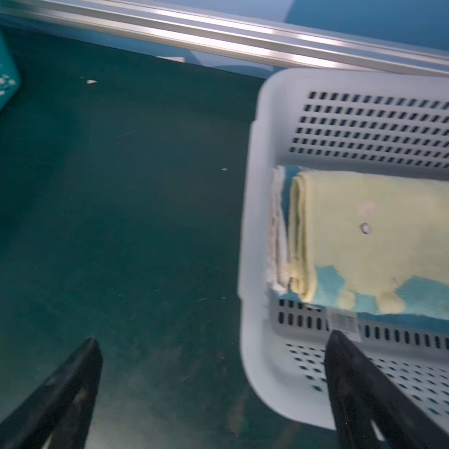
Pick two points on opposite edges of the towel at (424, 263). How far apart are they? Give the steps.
Real size ≈ 11.9 cm
Edges: (417, 314), (437, 181)
Apparent size = √((437 - 417)² + (314 - 181)²) = 134 px
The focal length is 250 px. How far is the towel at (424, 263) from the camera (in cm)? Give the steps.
Depth = focal length · real size / apparent size = 250 · 11.9 / 134 = 22.2 cm
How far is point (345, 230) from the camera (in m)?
0.238
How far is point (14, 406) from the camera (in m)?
0.248
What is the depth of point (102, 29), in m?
0.338
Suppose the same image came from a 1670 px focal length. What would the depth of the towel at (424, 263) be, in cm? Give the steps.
Depth = focal length · real size / apparent size = 1670 · 11.9 / 134 = 148.3 cm
